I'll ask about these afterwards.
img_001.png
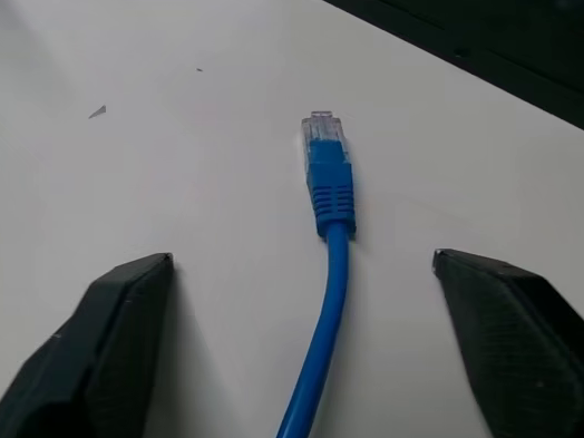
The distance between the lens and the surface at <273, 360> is 3.7 inches.
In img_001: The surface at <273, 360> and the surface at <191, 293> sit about 1.0 inches from each other.
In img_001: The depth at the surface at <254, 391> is 3.5 inches.
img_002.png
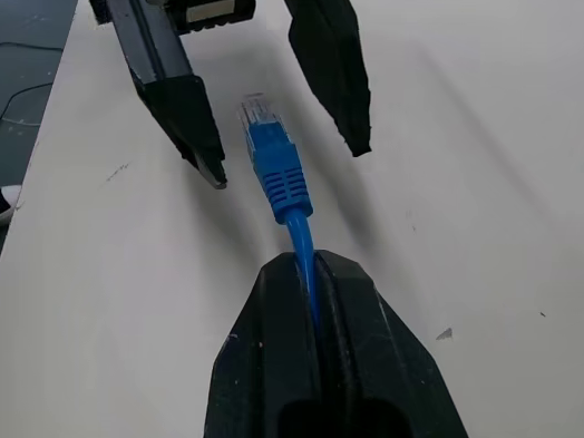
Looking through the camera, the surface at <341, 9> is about 5.6 inches away.
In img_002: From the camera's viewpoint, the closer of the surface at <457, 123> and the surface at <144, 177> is the surface at <144, 177>.
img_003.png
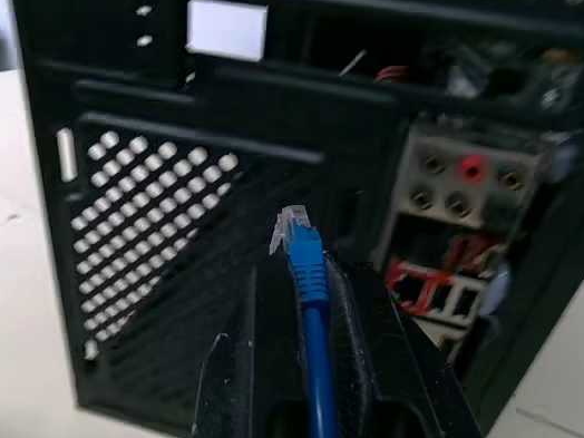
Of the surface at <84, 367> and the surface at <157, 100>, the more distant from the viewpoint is the surface at <84, 367>.
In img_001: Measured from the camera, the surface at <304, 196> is 4.8 inches away.
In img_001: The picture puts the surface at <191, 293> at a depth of 4.0 inches.
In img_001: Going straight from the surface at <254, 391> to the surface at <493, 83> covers 5.4 inches.
